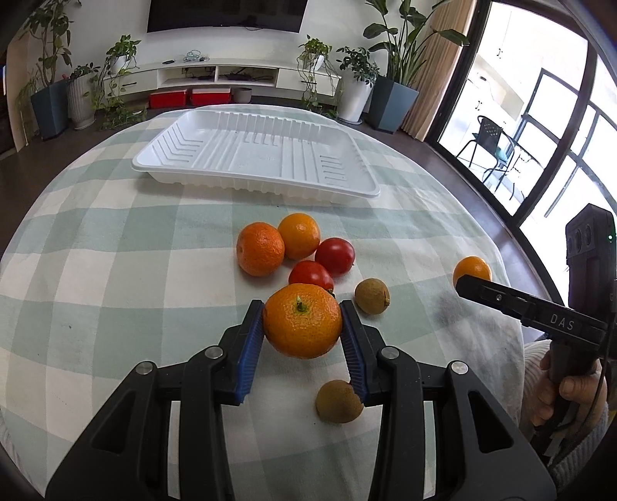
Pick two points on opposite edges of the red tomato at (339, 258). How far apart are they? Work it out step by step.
Physical size ≈ 3.1 cm
Opposite edges: (321, 242), (350, 268)
Size in pixels = √((350 - 321)² + (268 - 242)²) = 39 px
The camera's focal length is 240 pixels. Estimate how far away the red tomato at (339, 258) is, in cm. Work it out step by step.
Depth = focal length · physical size / size in pixels = 240 · 3.1 / 39 = 19.1 cm
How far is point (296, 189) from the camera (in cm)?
22.7
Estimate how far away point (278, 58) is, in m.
1.650
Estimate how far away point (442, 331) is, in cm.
17.8
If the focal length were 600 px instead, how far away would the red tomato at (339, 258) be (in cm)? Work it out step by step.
Depth = focal length · physical size / size in pixels = 600 · 3.1 / 39 = 47.7 cm
